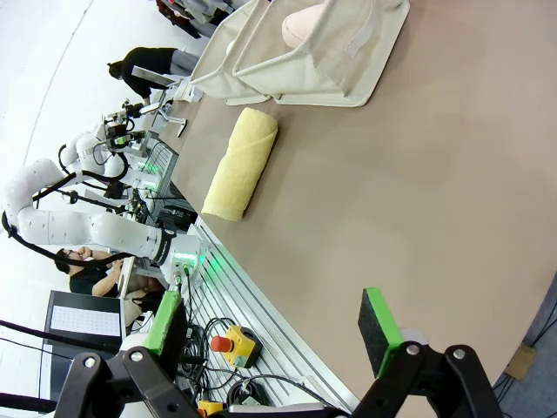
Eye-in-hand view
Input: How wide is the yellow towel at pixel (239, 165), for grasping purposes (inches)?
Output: 3.1 inches
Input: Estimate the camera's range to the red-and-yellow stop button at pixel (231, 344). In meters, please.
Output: 0.661 meters
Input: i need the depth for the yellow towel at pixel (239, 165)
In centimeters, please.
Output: 56.6 centimeters
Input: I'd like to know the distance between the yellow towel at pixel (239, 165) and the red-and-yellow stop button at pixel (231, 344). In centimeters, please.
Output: 39.2 centimeters
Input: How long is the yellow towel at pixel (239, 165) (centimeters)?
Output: 21.1 centimeters
